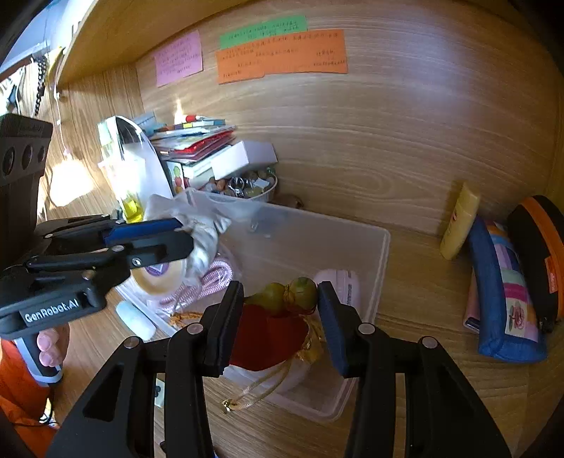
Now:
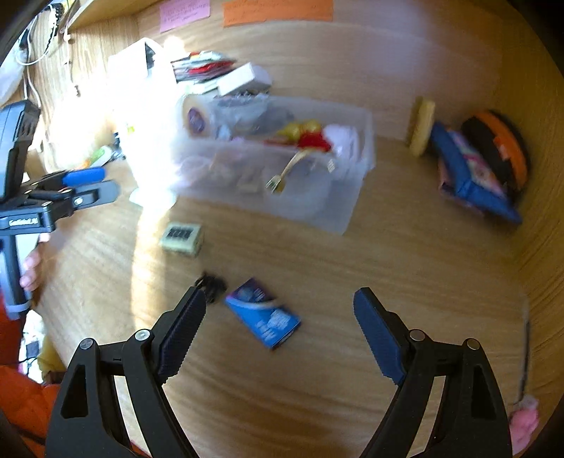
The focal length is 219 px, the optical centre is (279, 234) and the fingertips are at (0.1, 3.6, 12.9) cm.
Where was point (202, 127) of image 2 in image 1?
[163, 271]
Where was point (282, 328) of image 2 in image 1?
out of view
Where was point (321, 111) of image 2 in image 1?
[324, 225]
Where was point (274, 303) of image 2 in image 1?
out of view
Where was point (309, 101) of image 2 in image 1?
[309, 213]
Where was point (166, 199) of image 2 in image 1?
[147, 327]
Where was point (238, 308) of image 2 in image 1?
out of view
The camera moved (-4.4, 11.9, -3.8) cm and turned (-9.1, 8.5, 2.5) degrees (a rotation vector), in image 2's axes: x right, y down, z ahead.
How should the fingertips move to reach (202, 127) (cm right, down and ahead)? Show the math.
In image 1: (163, 271)
Lens distortion: too large to triangulate
Estimated depth ≈ 19.6 cm
Right of the camera ≈ -7.9 cm
Down from the camera ≈ -11.0 cm
From the fingertips = (right, down, depth) - fingertips = (-7.9, -11.0, 19.6) - (0.1, 3.6, 12.9) = (-8.0, -14.6, 6.7) cm
If I closed now, would that point be between the fingertips? no
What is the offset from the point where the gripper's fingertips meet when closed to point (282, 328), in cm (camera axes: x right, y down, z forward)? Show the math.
In image 1: out of view, so can't triangulate
Estimated depth ≈ 12.9 cm
Right of the camera ≈ 0.2 cm
Down from the camera ≈ 5.9 cm
From the fingertips = (right, down, depth) - fingertips = (0.2, 5.9, 12.9) - (0.1, 3.6, 12.9) = (0.1, 2.3, 0.0) cm
If I closed now, would that point be between the fingertips? no
